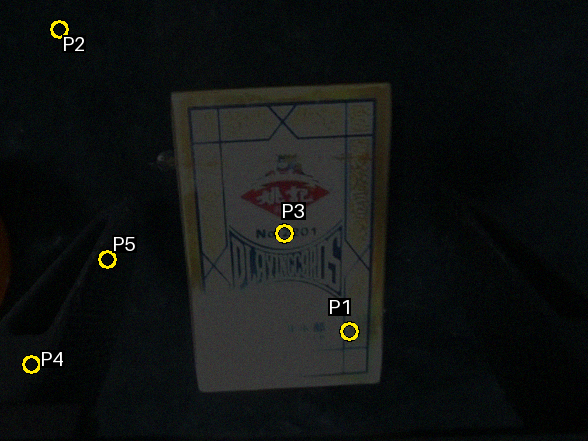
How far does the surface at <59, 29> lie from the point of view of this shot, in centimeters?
It's roughly 11.2 centimetres from the lens.
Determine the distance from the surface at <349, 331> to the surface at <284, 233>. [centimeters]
Somewhere around 4.0 centimetres.
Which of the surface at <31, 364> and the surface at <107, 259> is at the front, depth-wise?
That's the surface at <31, 364>.
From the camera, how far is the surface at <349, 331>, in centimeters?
13.1 centimetres from the camera.
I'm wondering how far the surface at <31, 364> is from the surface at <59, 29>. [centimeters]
About 9.9 centimetres, straight-line.
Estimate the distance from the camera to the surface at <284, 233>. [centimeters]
About 12.0 centimetres.
